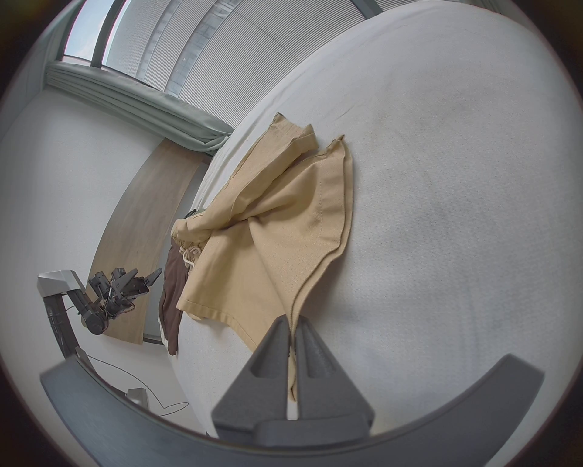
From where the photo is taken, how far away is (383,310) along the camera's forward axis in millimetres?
68

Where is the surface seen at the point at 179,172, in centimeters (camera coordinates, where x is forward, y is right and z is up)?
(100.2, -86.0, 46.8)

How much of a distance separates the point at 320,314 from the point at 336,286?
0.070ft

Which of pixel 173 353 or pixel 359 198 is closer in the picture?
pixel 359 198

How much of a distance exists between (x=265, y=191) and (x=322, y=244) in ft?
0.30

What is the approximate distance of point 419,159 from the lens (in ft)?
0.25

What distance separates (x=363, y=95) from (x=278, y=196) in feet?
0.50

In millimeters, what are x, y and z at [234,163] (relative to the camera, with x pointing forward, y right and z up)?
(435, -171, 212)

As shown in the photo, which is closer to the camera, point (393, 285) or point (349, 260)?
point (393, 285)

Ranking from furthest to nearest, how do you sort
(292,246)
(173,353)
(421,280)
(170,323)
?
(170,323) > (173,353) > (292,246) > (421,280)

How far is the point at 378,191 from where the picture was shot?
9.2 cm

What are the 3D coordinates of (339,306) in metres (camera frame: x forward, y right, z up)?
(0.086, 0.029, -0.043)

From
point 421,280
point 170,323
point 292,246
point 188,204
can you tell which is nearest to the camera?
point 421,280

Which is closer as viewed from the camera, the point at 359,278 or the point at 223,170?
the point at 359,278

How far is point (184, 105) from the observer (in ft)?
2.69

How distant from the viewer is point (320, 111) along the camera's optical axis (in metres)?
0.18

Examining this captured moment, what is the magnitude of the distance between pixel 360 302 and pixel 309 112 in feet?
0.85

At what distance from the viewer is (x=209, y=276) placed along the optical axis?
0.548 ft

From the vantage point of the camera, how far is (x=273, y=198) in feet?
0.47

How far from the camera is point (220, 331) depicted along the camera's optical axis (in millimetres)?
174

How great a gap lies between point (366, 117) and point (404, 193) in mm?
92

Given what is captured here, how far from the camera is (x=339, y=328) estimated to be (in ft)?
0.27

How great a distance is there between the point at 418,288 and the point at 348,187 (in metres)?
0.08
